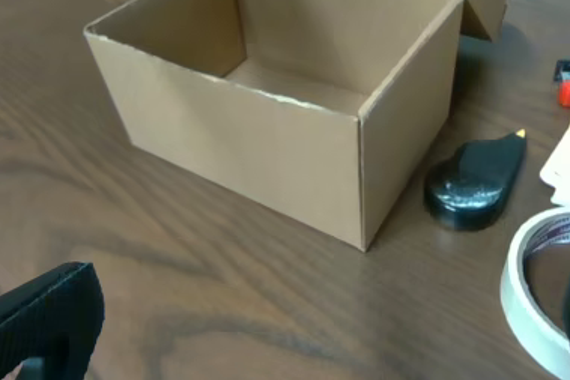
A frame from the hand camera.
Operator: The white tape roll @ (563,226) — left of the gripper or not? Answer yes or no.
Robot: no
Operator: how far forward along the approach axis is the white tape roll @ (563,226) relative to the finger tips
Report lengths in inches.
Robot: 5.6in
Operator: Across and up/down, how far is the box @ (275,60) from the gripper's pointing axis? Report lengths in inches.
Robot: left 1.9in / down 2.3in
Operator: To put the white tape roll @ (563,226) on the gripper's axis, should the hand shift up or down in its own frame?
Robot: down
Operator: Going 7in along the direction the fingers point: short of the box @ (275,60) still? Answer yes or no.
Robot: yes
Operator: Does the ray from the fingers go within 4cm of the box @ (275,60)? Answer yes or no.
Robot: no
